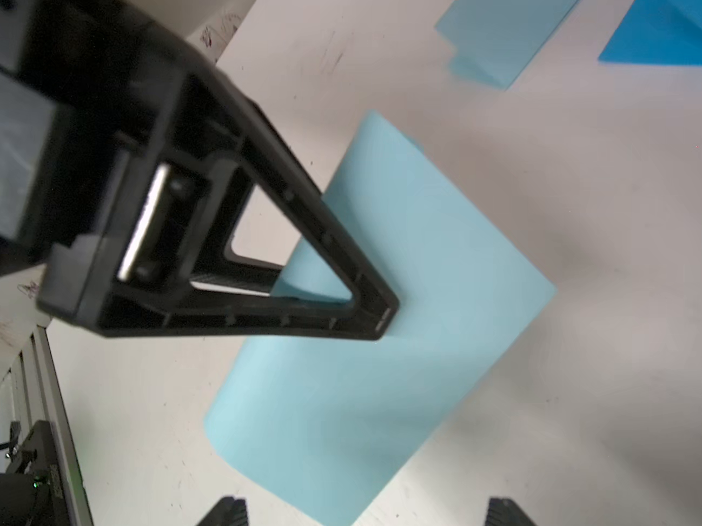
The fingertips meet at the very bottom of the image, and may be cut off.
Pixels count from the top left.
> Sideways move to line up with the square paper at (x=370, y=353), please.
0.3 cm to the right
> Vertical misalignment, gripper frame, to the square paper at (x=370, y=353): how much and which way?
2.0 cm up
> What's the remaining forward stroke to the square paper at (x=370, y=353)?
A) 7.3 cm
B) 12.4 cm
C) 2.5 cm
D) 4.3 cm
D) 4.3 cm
